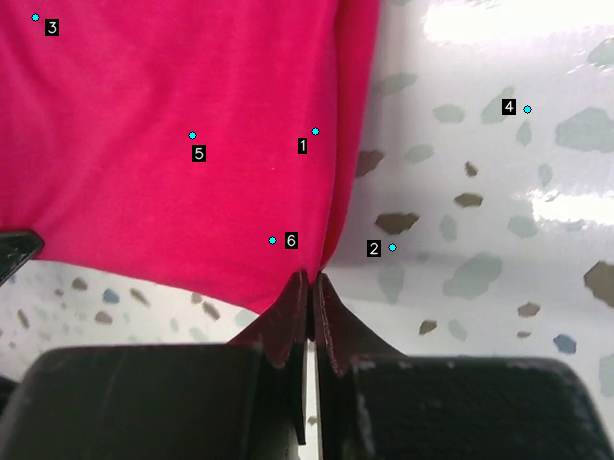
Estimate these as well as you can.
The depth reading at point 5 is 17.9 cm.
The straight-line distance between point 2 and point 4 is 7.5 cm.
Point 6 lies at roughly 17.9 cm from the camera.
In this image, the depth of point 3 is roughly 19.3 cm.
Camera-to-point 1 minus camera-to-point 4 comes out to 2.2 cm.
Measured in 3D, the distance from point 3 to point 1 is 16.5 cm.
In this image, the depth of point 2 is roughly 17.2 cm.
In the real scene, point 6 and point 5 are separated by 6.3 cm, point to point.
